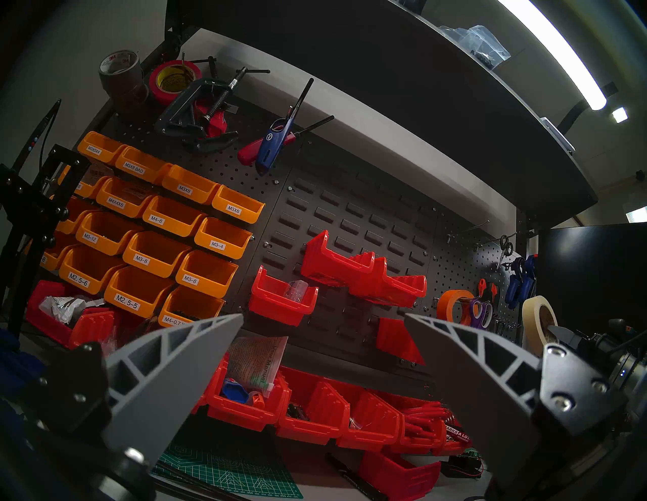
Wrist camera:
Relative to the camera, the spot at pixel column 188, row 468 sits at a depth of 11 inches.
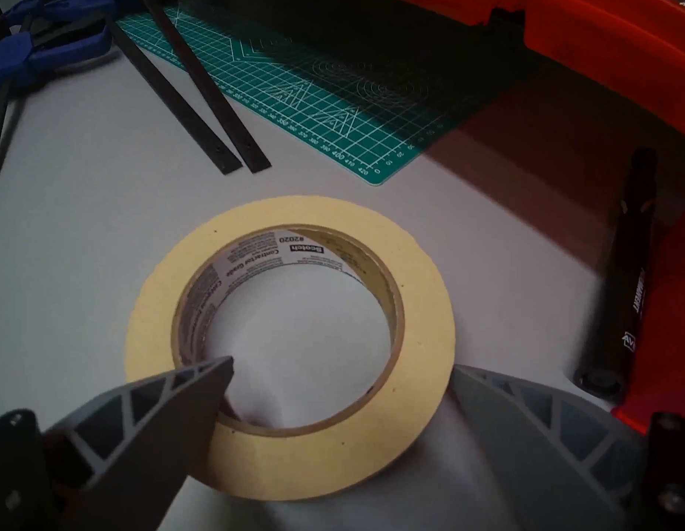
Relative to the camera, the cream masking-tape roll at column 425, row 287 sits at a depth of 5 inches.
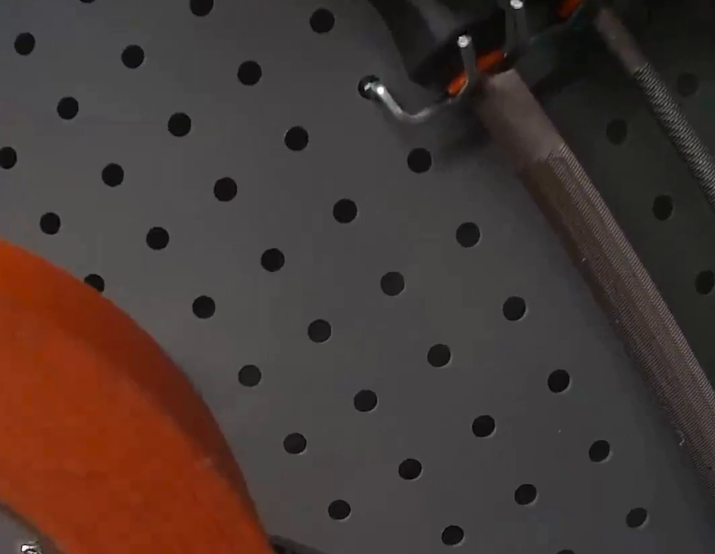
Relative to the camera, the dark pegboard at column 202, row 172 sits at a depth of 8 inches.
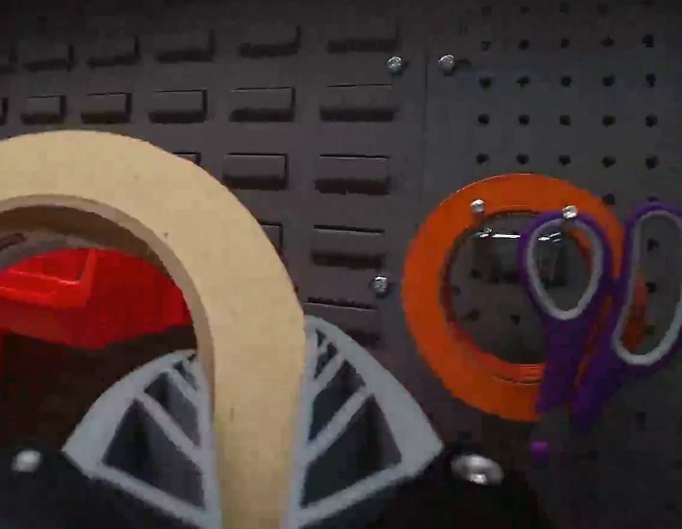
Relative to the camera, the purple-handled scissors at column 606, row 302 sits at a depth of 10 inches.
